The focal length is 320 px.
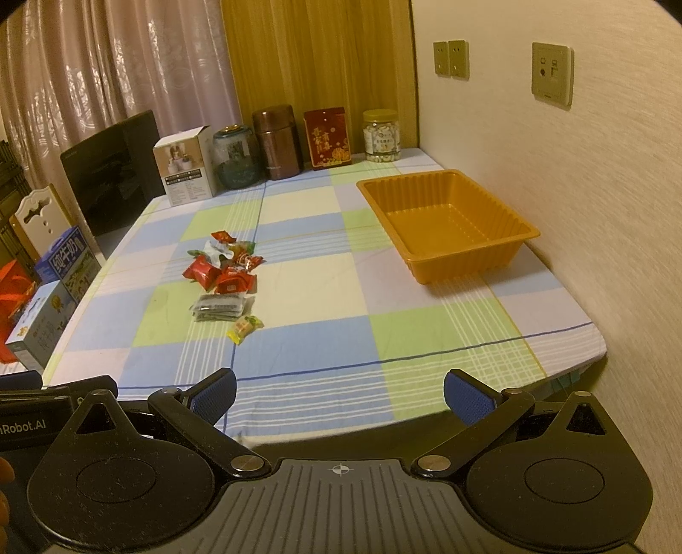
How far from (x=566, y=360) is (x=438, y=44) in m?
0.714

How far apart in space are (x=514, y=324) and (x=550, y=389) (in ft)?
0.312

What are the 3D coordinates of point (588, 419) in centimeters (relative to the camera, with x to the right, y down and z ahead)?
(7.0, 3.5, 6.5)

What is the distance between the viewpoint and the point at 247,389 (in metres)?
0.337

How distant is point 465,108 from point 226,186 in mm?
636

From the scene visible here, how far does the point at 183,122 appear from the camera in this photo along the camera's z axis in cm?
141.2

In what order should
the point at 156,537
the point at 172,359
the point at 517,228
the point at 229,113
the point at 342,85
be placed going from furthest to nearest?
the point at 229,113
the point at 342,85
the point at 517,228
the point at 172,359
the point at 156,537

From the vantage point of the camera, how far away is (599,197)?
0.288 meters

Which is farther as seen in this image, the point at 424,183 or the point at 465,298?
the point at 424,183

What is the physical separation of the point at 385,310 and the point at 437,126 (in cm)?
60.1

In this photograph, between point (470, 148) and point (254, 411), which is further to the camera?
point (470, 148)

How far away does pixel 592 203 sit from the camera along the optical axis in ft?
0.993

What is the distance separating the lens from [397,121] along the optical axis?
760 mm

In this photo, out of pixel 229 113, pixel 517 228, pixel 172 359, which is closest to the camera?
pixel 172 359

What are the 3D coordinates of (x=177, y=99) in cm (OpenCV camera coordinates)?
(-87.8, -104.9, 131.8)

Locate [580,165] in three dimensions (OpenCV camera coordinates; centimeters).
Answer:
(31.4, -17.0, 30.5)

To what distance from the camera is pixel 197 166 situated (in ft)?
2.358

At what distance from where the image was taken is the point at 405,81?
75.5cm

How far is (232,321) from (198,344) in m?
0.059

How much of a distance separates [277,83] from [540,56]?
2.207 feet

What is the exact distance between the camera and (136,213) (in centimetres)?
95.1

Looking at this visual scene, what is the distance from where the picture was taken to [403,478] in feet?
0.175
